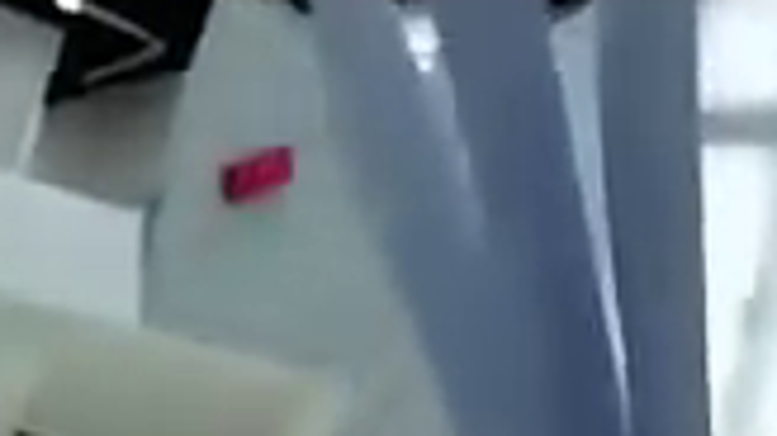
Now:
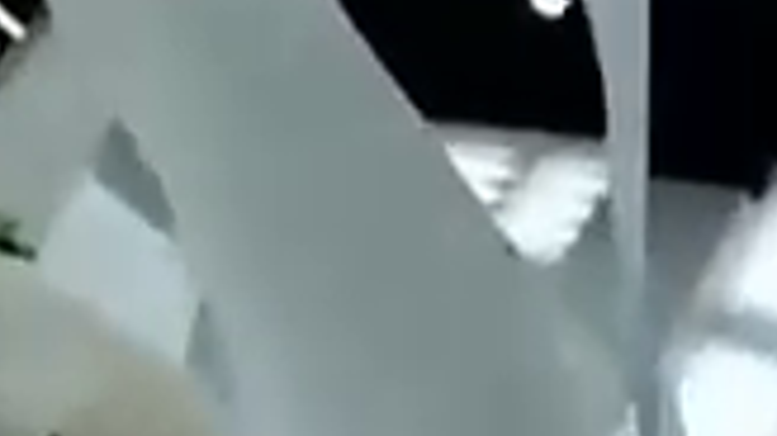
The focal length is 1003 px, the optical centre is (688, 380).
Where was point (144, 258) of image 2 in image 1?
[74, 227]
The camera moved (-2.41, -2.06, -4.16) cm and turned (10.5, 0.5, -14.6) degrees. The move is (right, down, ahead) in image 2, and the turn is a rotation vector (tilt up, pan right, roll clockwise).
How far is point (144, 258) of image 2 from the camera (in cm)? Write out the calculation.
In image 1: (74, 227)
Lens distortion: too large to triangulate
Estimated depth: about 100.4 cm
